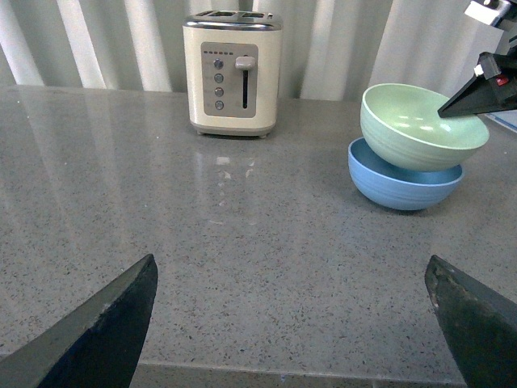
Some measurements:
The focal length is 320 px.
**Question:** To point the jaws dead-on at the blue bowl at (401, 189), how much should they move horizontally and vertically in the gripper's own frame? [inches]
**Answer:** The gripper should go 5.6 inches right and 3.6 inches down.

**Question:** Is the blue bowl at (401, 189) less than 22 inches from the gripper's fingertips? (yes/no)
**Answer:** yes

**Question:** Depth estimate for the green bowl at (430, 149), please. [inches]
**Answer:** 12.7 inches.

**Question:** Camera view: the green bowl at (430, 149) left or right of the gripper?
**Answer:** I'd say right.

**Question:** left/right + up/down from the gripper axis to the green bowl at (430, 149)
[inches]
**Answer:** Go 6.5 inches right and 2.0 inches down.

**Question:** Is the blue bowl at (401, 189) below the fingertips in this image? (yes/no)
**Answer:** No.

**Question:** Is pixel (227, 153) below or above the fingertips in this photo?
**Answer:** Pixel (227, 153) appears above the fingertips in the photo.

